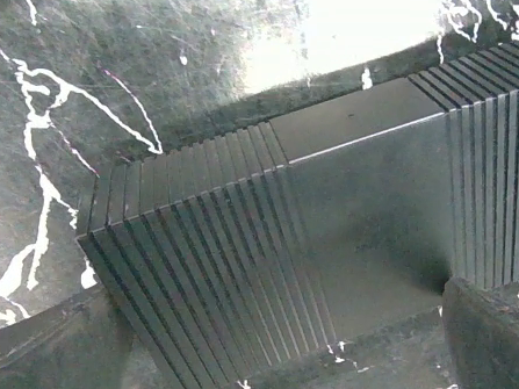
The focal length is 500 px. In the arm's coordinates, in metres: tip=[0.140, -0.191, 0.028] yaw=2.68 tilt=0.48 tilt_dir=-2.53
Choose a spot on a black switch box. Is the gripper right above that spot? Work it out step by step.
Black switch box: at (361, 210)
Going straight down, the gripper lands at: (290, 286)
Gap right in the image ≈ 0.015 m
Gap up in the image ≈ 0.029 m
Image right, in the arm's axes = (cos(yaw), sin(yaw)) = (cos(2.68), sin(2.68)) = (-0.895, 0.445)
Image up, in the arm's axes = (-sin(yaw), cos(yaw)) = (-0.445, -0.895)
Move = gap right * image right + gap up * image up = 0.015 * (-0.895, 0.445) + 0.029 * (-0.445, -0.895) = (-0.026, -0.019) m
Target = tip + move = (0.140, -0.191) + (-0.026, -0.019) = (0.114, -0.210) m
Distance to move = sqrt((-0.026)^2 + (-0.019)^2) = 0.032 m
Lined up (within 0.02 m)? 0.032 >= 0.02, so no
